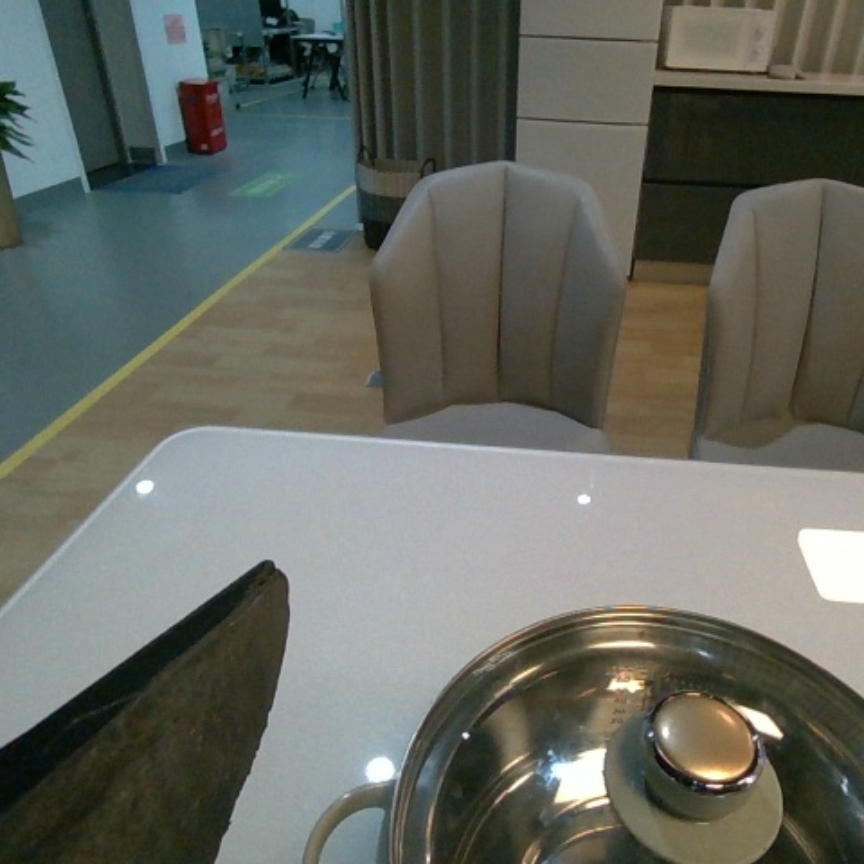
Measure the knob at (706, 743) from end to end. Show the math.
Real span: about 4.4 cm
Endpoints: (659, 800), (734, 710)
Span in the image = sqrt((734 - 659)^2 + (800 - 710)^2) = 117 px
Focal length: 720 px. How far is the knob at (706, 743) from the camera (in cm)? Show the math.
Depth = focal length * real span / span in the image = 720 * 4.4 / 117 = 27.1 cm
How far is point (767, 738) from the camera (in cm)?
35.9
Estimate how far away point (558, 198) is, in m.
1.314
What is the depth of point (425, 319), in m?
1.406
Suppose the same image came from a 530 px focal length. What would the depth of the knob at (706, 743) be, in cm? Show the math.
Depth = focal length * real span / span in the image = 530 * 4.4 / 117 = 19.9 cm
